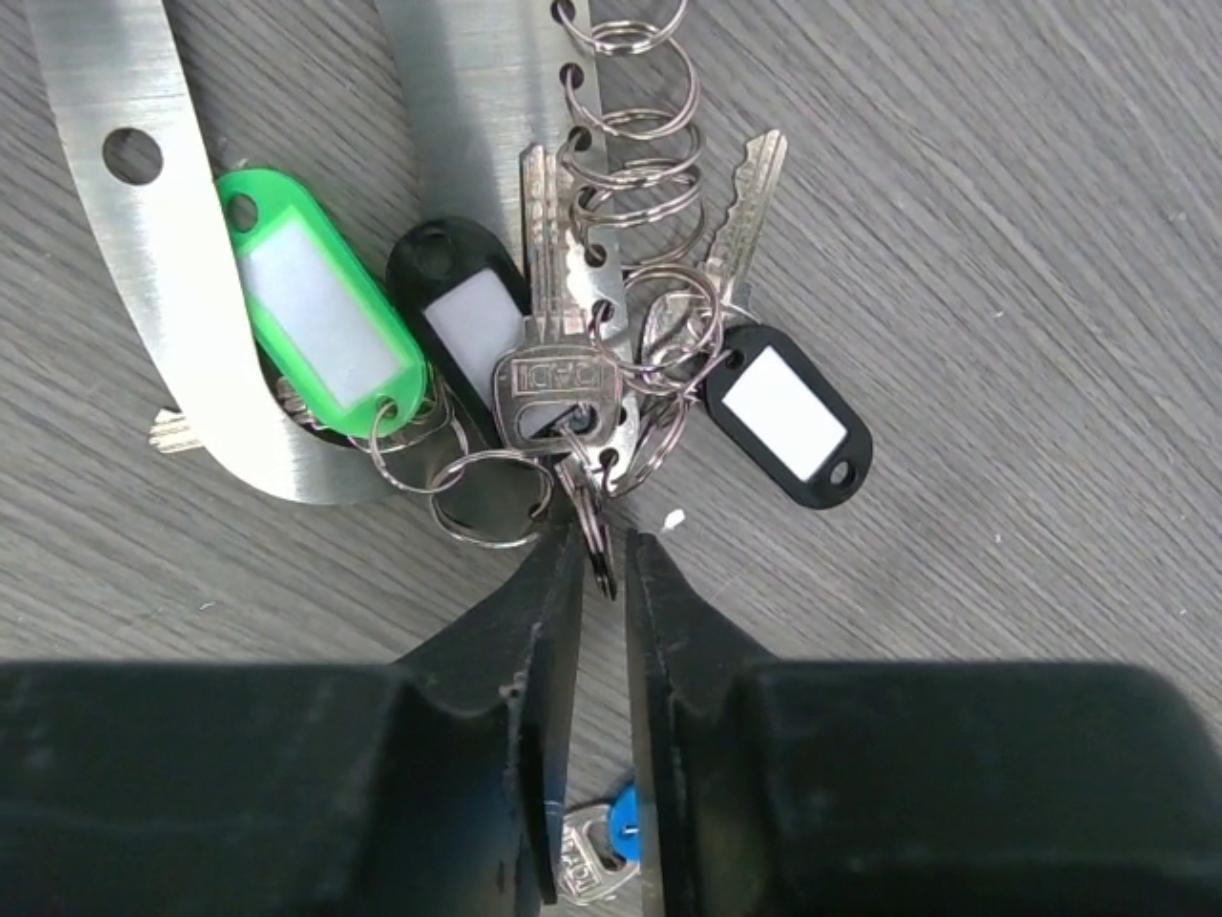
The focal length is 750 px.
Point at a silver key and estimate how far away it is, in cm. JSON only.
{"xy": [558, 381], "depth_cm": 13.5}
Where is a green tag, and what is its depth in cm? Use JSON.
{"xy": [325, 323], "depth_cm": 12.6}
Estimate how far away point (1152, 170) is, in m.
0.16
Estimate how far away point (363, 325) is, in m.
0.13
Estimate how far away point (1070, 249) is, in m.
0.16
